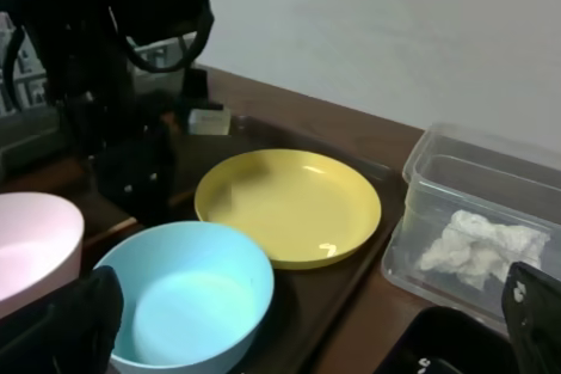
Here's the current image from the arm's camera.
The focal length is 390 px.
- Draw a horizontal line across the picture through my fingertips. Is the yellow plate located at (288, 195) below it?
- No.
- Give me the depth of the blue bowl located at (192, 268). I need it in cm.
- The blue bowl located at (192, 268) lies at roughly 30.5 centimetres from the camera.
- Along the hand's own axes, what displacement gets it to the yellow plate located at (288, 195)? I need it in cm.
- Measured from the fingertips in the gripper's own frame, the yellow plate located at (288, 195) lies 1.9 centimetres to the left, 13.9 centimetres down and 29.0 centimetres forward.
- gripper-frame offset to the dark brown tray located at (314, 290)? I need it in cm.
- The TCP reaches the dark brown tray located at (314, 290) after a tool-frame translation of 0.7 centimetres to the right, 15.6 centimetres down and 16.7 centimetres forward.
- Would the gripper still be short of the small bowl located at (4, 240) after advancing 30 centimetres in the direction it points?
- No.
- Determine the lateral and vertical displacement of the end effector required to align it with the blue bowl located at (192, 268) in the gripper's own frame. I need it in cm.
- Aligning the claw with the blue bowl located at (192, 268) in the gripper frame takes 8.9 centimetres to the left and 13.5 centimetres down.
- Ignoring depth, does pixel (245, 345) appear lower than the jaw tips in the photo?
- Yes.
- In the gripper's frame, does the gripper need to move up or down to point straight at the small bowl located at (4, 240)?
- For pointing at the small bowl located at (4, 240), the required vertical shift in the end effector's frame is down.
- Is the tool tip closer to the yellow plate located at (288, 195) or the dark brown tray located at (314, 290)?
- Weighing the yellow plate against the dark brown tray, the one closer to the hand is the dark brown tray.
